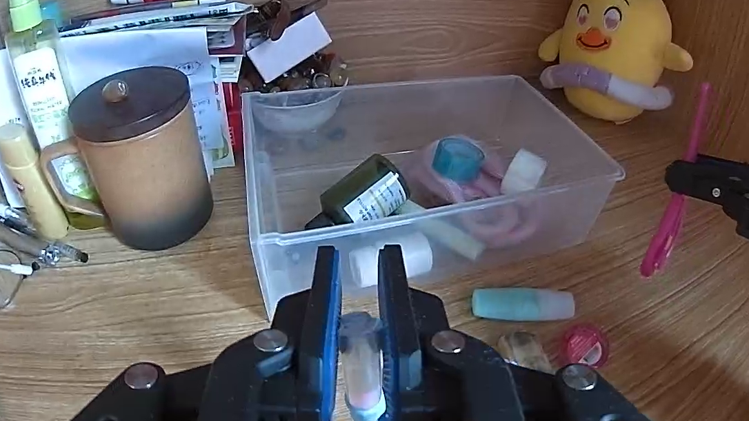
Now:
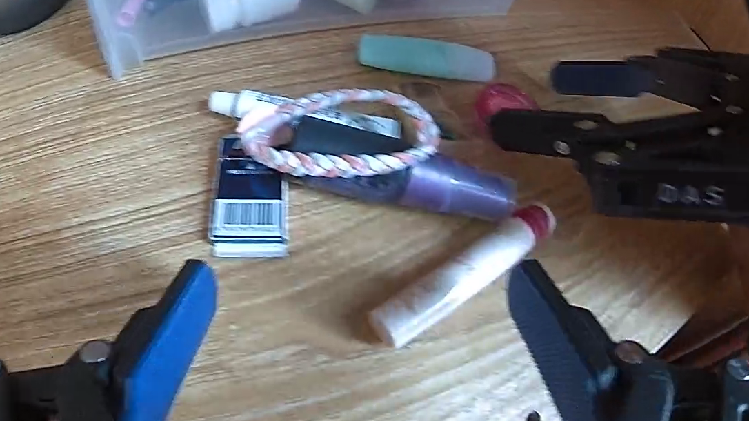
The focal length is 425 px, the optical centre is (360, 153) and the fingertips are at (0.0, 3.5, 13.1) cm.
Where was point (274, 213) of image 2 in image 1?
out of view
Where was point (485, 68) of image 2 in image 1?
[568, 308]
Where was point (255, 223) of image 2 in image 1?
out of view
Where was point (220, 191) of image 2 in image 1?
out of view
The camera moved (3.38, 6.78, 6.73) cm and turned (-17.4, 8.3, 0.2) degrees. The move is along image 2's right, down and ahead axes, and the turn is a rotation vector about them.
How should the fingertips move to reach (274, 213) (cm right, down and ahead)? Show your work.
In image 1: out of view, so can't triangulate
Depth ~ 15.0 cm
Right of the camera = (x - centre x) * depth / focal length = (274 - 360) * 15.0 / 425 = -3.0 cm
Down from the camera = (y - centre y) * depth / focal length = (213 - 153) * 15.0 / 425 = 2.1 cm
Offset = (right, down, depth) - fingertips = (-3.0, 2.1, 15.0) - (0.0, 3.5, 13.1) = (-3.0, -1.4, 1.9) cm
If I closed now, would that point be between the fingertips? no
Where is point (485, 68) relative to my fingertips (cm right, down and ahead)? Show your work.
In image 1: (568, 308)
Lens distortion: too large to triangulate
Depth ~ 21.4 cm
Right of the camera ~ 6.5 cm
Down from the camera ~ -4.5 cm
Offset = (right, down, depth) - fingertips = (6.5, -4.5, 21.4) - (0.0, 3.5, 13.1) = (6.5, -8.0, 8.3) cm
If I closed now, would that point be between the fingertips? no
